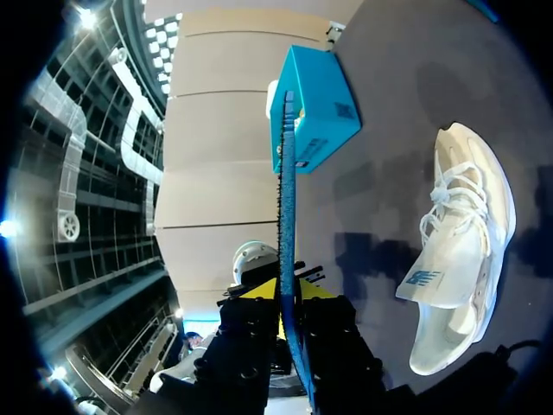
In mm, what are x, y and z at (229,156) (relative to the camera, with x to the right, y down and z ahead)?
(-595, -559, 1701)

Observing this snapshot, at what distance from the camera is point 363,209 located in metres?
0.393

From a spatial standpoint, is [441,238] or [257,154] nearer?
[441,238]

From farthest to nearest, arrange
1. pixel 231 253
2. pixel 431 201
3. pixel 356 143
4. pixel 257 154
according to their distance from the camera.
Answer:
pixel 257 154, pixel 231 253, pixel 356 143, pixel 431 201

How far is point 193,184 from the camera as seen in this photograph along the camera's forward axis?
1.557 m

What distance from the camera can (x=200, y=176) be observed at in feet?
5.246

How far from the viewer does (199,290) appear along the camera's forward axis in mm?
1703

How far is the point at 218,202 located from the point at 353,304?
4.743ft

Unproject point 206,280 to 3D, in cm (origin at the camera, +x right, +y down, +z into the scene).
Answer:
(-84.8, 70.5, 166.2)

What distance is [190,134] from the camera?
1539 millimetres

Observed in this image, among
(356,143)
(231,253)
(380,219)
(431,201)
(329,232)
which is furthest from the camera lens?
(231,253)

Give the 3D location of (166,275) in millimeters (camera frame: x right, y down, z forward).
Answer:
(-4776, 2448, 5632)

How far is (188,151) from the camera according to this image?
5.137 ft

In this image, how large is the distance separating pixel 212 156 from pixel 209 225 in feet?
2.258

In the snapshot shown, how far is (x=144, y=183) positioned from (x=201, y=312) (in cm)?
565.4

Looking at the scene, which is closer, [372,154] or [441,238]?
[441,238]

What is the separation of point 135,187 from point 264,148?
551.2 cm

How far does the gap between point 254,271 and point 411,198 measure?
27.2 cm

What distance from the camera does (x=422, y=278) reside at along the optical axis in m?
0.097

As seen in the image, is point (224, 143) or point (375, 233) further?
point (224, 143)

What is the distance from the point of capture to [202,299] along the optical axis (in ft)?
5.522

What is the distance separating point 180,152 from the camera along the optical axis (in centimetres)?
153.9

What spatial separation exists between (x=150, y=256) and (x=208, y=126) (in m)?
6.514
